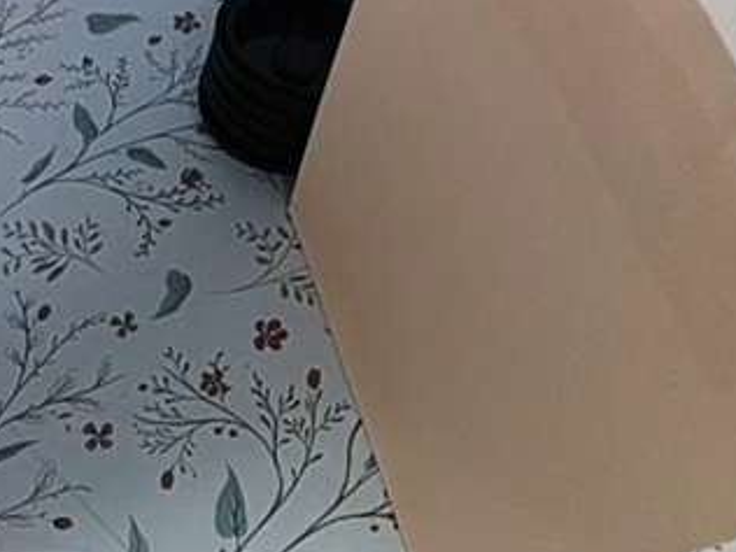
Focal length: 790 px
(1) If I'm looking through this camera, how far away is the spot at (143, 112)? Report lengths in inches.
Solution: Depth: 16.1 in.
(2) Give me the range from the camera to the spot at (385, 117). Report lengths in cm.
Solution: It's roughly 26.9 cm from the lens.
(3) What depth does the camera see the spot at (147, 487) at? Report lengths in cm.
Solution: It's about 32.6 cm away.
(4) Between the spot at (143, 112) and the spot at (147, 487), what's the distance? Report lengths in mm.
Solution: They're about 200 mm apart.
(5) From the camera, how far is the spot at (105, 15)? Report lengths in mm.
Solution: About 432 mm from the camera.
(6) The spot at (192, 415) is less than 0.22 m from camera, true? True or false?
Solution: false
